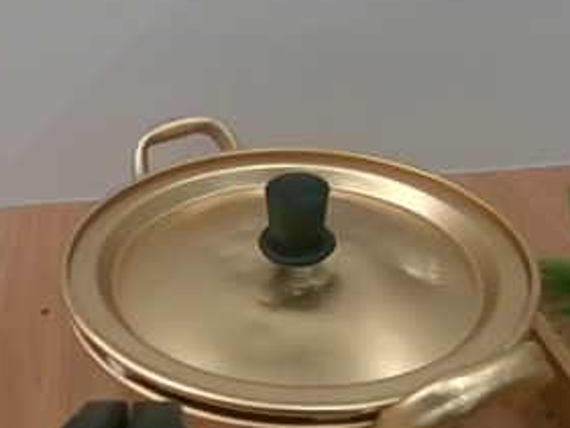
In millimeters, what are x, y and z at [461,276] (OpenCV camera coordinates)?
(63, 23, 294)

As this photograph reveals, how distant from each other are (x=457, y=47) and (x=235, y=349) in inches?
11.83

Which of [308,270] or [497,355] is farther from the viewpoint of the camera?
[308,270]

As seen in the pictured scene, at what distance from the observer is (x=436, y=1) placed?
0.471 meters

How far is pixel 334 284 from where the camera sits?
0.910 ft

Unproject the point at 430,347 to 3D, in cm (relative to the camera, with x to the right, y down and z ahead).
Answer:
(4.5, 4.2, 25.3)

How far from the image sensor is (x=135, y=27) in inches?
17.53

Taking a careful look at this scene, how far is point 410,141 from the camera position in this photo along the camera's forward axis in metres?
0.512

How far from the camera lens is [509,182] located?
0.516 m

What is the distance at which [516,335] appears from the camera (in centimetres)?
25.2

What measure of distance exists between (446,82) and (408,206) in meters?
0.181

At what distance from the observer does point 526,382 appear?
216mm

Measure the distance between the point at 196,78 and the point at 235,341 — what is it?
9.73 inches

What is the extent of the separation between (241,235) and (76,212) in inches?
7.97

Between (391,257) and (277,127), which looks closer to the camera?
(391,257)

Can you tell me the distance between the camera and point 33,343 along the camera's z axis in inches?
14.36

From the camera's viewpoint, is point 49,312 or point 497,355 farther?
point 49,312

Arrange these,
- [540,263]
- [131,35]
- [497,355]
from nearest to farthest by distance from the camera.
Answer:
[497,355], [540,263], [131,35]

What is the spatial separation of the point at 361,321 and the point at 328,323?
11mm

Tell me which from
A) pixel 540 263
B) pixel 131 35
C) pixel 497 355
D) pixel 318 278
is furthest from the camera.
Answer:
pixel 131 35

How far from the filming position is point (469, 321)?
26.8cm

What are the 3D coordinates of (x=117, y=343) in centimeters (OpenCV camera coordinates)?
(-5.4, 4.1, 24.9)

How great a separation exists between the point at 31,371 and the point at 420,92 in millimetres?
286
